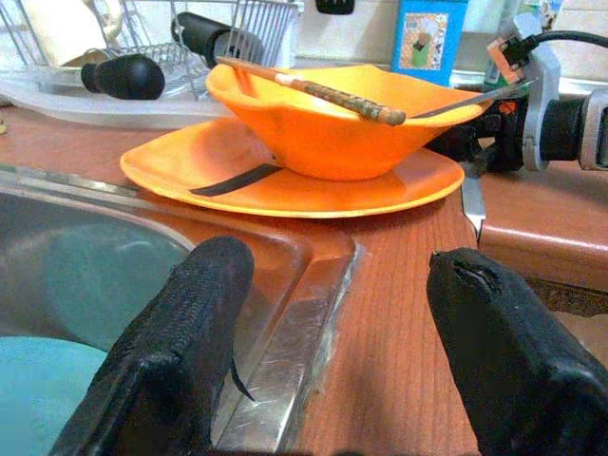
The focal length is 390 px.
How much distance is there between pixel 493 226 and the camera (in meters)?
0.254

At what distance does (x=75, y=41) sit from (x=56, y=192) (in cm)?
28.5

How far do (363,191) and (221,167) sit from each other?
104 mm

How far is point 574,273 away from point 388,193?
5.16 inches

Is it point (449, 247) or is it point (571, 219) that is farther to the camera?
point (571, 219)

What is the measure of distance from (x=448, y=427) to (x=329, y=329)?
0.177ft

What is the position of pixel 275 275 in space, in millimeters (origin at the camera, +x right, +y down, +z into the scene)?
(-15, 21, 184)

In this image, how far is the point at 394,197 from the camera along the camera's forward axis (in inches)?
9.92

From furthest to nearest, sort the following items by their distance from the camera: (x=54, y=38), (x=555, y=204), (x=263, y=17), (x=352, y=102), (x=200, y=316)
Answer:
(x=263, y=17), (x=54, y=38), (x=555, y=204), (x=352, y=102), (x=200, y=316)

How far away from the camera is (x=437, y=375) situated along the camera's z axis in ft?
0.471

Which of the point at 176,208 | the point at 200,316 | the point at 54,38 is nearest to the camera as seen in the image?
the point at 200,316

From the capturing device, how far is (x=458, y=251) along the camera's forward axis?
0.294 ft

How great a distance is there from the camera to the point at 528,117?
283 mm

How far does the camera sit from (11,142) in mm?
342

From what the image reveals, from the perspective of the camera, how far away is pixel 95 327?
0.956 ft

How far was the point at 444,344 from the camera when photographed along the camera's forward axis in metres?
0.094

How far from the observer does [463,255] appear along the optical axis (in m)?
0.088

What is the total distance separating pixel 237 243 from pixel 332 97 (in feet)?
0.422

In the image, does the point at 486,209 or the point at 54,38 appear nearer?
the point at 486,209

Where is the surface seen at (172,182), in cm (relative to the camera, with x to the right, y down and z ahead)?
(-8.9, -3.2, 25.2)

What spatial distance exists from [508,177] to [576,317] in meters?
0.118

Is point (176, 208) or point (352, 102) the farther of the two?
point (176, 208)

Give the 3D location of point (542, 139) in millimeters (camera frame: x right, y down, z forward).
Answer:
(175, -69, 285)
